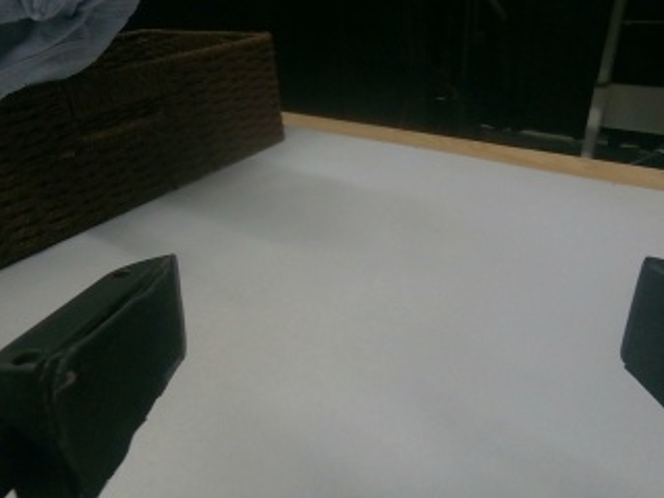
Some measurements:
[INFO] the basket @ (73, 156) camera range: 37.8 centimeters.
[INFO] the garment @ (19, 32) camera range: 27.2 centimeters.
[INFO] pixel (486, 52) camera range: 194.3 centimeters.
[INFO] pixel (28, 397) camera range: 5.8 centimeters.
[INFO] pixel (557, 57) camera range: 185.8 centimeters.
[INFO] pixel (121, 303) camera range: 7.5 centimeters.
